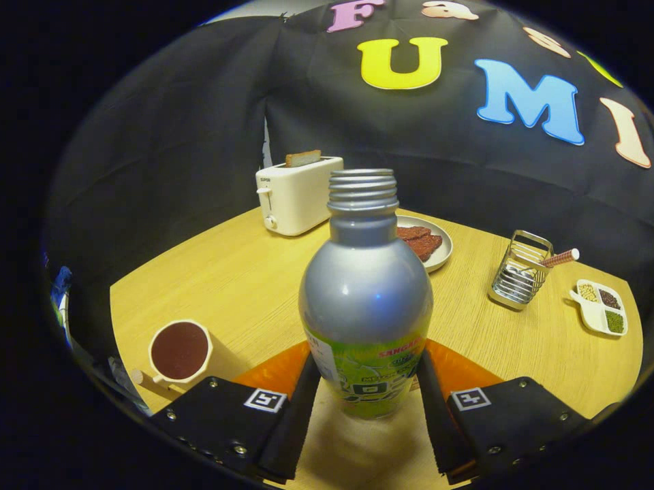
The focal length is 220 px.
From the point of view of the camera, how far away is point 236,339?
24.9 cm

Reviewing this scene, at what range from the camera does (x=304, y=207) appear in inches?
18.65

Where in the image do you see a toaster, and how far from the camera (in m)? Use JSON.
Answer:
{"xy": [296, 194], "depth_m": 0.448}

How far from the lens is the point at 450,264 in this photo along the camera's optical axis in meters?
0.31

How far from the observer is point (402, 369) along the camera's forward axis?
88 mm

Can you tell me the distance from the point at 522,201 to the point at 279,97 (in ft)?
3.50

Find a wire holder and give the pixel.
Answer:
(520, 271)

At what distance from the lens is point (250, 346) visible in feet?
0.78

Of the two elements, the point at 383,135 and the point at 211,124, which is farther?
the point at 211,124

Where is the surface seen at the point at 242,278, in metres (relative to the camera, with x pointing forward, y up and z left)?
(0.367, -0.064, 0.149)

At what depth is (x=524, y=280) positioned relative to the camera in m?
0.19

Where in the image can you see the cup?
(179, 351)

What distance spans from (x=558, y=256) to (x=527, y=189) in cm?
37.4

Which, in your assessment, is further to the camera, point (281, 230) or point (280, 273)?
point (281, 230)

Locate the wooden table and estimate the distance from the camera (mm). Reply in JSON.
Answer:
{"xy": [230, 272], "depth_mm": 388}

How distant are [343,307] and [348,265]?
18 millimetres

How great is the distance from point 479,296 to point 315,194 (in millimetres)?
397

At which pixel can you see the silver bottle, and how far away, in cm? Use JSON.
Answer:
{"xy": [366, 292], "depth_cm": 7.6}

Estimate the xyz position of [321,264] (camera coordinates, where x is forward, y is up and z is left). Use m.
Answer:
(0.089, -0.009, 0.002)

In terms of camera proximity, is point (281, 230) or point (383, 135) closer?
point (281, 230)

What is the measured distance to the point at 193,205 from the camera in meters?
0.81

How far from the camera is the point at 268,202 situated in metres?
0.46
